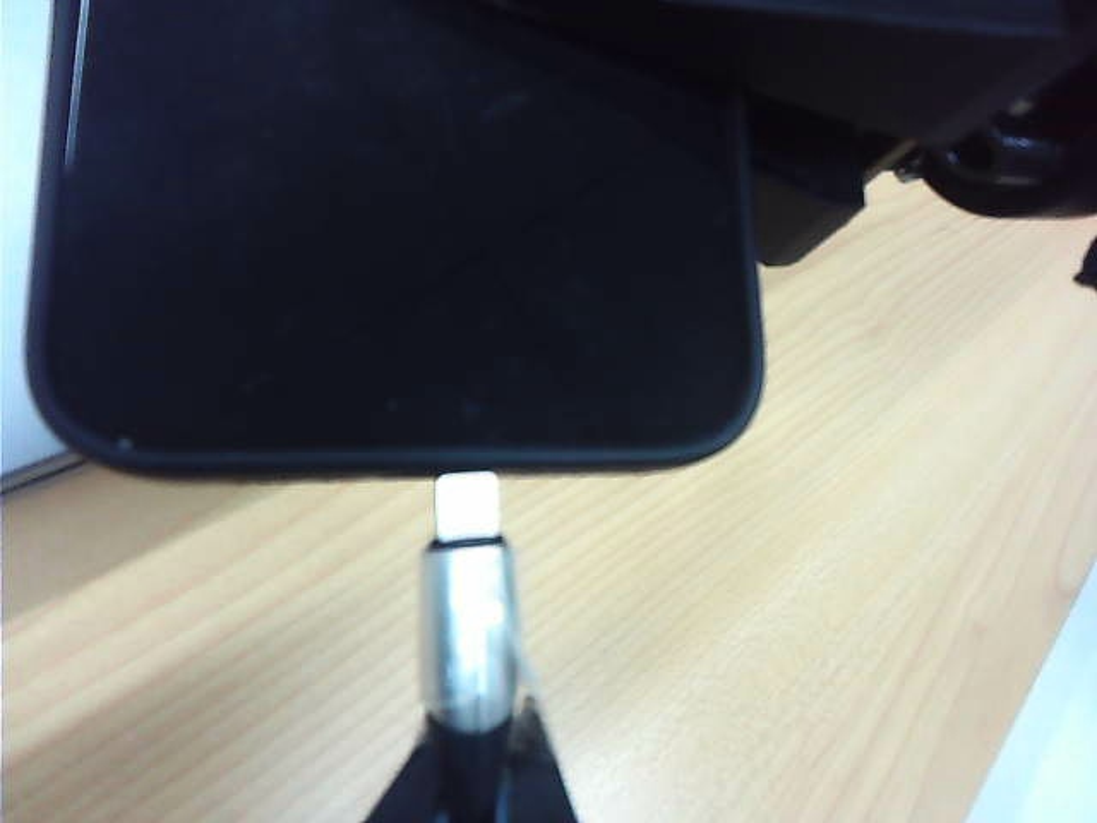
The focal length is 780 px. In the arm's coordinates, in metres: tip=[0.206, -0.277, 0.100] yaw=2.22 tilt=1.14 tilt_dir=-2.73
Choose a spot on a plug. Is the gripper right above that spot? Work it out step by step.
Plug: at (468, 583)
Where the gripper would land: (331, 793)
Offset right in the picture ≈ -0.011 m, after correcting for the viewing angle (in raw pixels, the point is right of the landing spot)
Offset up in the picture ≈ 0.009 m
Picture right, in the arm's axes = (cos(yaw), sin(yaw)) = (cos(2.22), sin(2.22)) = (-0.605, 0.797)
Picture up, in the arm's axes = (-sin(yaw), cos(yaw)) = (-0.797, -0.605)
Move = offset right · picture right + offset up · picture up = -0.011 · (-0.605, 0.797) + 0.009 · (-0.797, -0.605) = (-0.001, -0.014) m
Goal = tip + move = (0.206, -0.277) + (-0.001, -0.014) = (0.205, -0.291) m
Distance to move = √((-0.001)² + (-0.014)²) = 0.014 m
Lined up (within 0.02 m)? 0.014 < 0.02, so yes
